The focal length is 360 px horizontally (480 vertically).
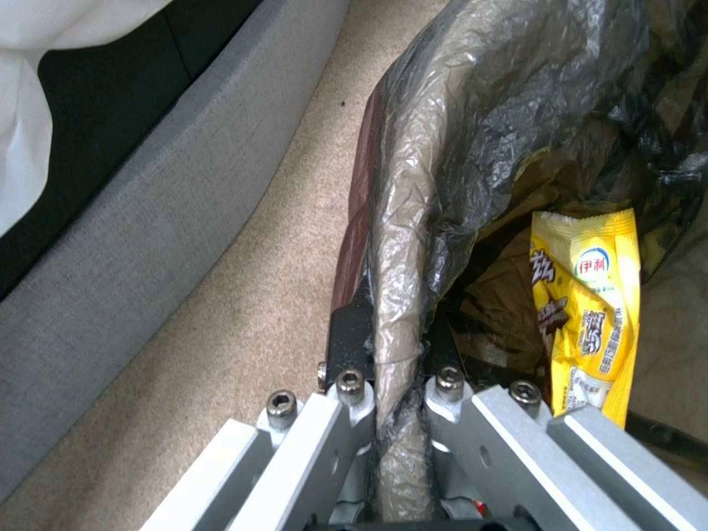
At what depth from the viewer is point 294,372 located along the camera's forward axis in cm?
49.7

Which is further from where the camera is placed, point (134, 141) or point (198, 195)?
point (198, 195)

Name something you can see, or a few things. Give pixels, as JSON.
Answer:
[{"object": "yellow wrapper", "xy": [591, 309]}]

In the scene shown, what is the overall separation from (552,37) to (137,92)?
1.440 ft

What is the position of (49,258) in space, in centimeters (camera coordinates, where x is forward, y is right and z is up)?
(38.2, -32.7, 0.8)

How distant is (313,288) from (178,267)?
199mm

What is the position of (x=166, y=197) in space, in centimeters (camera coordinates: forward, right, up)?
(47.0, -24.6, 7.1)

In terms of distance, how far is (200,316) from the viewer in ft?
1.794

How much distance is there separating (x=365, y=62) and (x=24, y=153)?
67.8 centimetres

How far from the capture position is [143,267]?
0.479m

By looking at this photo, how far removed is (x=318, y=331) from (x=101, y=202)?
0.960ft

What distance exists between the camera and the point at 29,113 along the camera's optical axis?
27.2 centimetres

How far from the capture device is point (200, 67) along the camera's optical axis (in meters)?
0.499

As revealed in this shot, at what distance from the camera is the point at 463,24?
0.424 feet

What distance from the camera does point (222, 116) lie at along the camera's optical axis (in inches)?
20.09

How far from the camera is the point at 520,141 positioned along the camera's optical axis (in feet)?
0.453

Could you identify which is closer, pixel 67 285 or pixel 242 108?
pixel 67 285

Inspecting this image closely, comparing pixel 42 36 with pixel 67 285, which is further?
pixel 67 285
